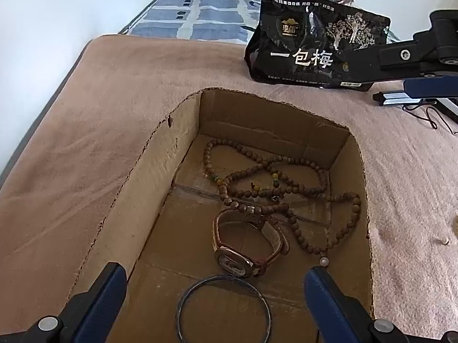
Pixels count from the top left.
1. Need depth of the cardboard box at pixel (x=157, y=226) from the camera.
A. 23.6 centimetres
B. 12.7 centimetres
A. 23.6 centimetres
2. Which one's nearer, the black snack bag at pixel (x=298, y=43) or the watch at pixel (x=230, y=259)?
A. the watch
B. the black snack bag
A. the watch
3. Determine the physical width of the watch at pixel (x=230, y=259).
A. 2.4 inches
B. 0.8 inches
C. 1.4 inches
A. 2.4 inches
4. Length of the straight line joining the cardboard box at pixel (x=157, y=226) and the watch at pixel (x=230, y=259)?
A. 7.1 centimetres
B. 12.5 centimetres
A. 7.1 centimetres
